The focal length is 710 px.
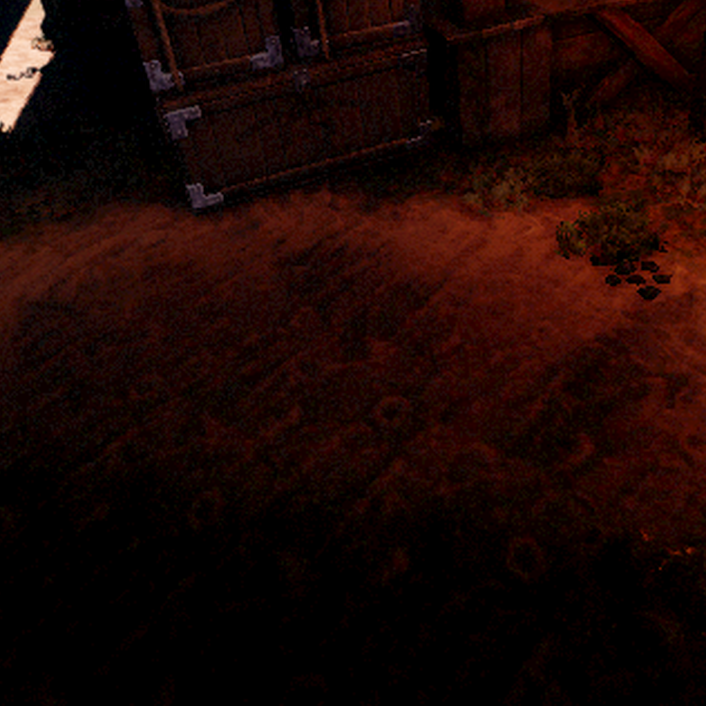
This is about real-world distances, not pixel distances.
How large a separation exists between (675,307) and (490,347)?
1.05m

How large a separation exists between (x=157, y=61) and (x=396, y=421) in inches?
124

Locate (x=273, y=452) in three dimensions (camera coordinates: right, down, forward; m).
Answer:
(-0.38, 0.46, 3.49)

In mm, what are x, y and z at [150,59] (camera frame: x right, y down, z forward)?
(-1416, -2064, 4838)

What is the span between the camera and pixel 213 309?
177 inches

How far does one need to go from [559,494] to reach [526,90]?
3601 millimetres

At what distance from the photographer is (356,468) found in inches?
132

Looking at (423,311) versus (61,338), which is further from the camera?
(61,338)

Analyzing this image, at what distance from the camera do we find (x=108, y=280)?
491cm

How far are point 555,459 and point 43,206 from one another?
468cm

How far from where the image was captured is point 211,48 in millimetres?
4910

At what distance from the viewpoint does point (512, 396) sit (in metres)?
3.56

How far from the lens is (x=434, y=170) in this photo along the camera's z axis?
548cm

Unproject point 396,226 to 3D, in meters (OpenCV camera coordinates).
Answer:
(0.30, -0.90, 4.94)

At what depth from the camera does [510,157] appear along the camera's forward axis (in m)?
5.53

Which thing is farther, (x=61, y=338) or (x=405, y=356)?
(x=61, y=338)

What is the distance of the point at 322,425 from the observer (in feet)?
11.8

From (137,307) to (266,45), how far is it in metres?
2.09

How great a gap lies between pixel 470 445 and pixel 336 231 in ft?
7.24

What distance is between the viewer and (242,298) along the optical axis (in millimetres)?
4536

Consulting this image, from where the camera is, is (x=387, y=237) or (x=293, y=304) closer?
(x=293, y=304)

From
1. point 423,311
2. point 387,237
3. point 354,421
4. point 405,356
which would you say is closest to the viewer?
point 354,421

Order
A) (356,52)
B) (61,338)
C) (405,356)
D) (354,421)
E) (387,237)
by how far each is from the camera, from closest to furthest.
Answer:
1. (354,421)
2. (405,356)
3. (61,338)
4. (387,237)
5. (356,52)
